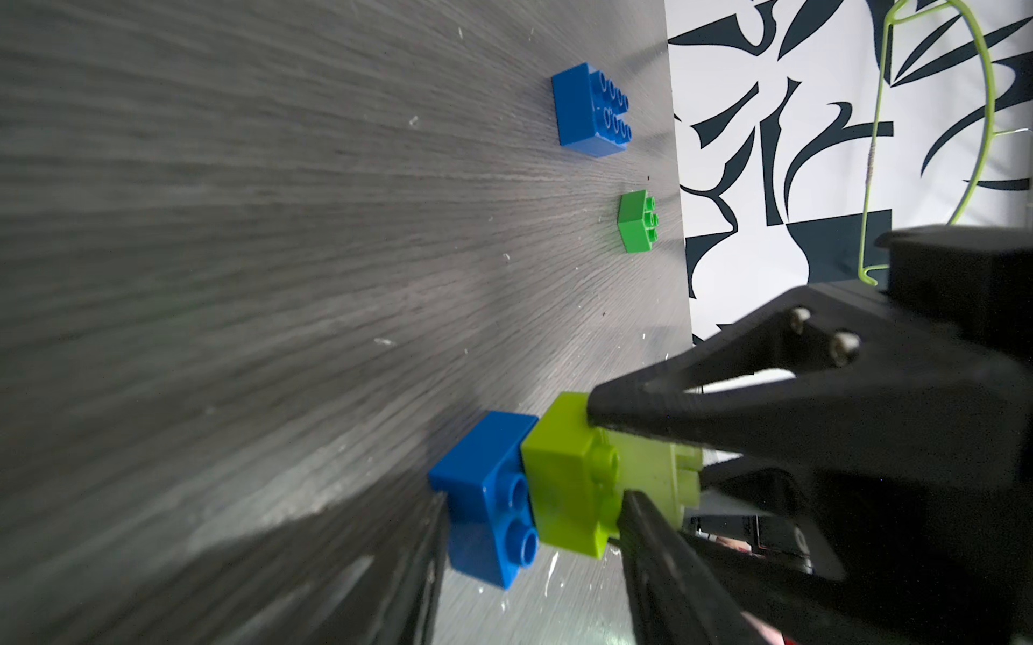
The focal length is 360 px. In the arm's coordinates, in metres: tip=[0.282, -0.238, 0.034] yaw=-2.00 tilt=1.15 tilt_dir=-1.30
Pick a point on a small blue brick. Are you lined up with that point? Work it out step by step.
Small blue brick: at (493, 543)
Going straight down, the gripper lands at: (521, 513)
Offset right in the image ≈ -0.008 m
Offset up in the image ≈ -0.004 m
Image right, in the arm's axes = (cos(yaw), sin(yaw)) = (cos(-2.00), sin(-2.00)) = (-0.416, -0.909)
Image up, in the arm's axes = (-sin(yaw), cos(yaw)) = (0.909, -0.416)
Move = offset right · image right + offset up · image up = -0.008 · (-0.416, -0.909) + (-0.004) · (0.909, -0.416) = (0.000, 0.009) m
New position = tip + move = (0.282, -0.238) + (0.000, 0.009) = (0.282, -0.229) m
Distance to move = √(0.000² + 0.009²) = 0.009 m
Lined up (within 0.02 m)? 0.009 < 0.02, so yes
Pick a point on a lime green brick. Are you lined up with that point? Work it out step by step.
Lime green brick: at (636, 220)
Going straight down, the gripper lands at: (521, 513)
Offset right in the image ≈ 0.164 m
Offset up in the image ≈ 0.135 m
Image right, in the arm's axes = (cos(yaw), sin(yaw)) = (cos(-2.00), sin(-2.00)) = (-0.416, -0.909)
Image up, in the arm's axes = (-sin(yaw), cos(yaw)) = (0.909, -0.416)
Move = offset right · image right + offset up · image up = 0.164 · (-0.416, -0.909) + 0.135 · (0.909, -0.416) = (0.054, -0.205) m
New position = tip + move = (0.282, -0.238) + (0.054, -0.205) = (0.336, -0.443) m
Distance to move = √(0.054² + (-0.205)²) = 0.212 m
Lined up (within 0.02 m)? 0.212 ≥ 0.02, so no
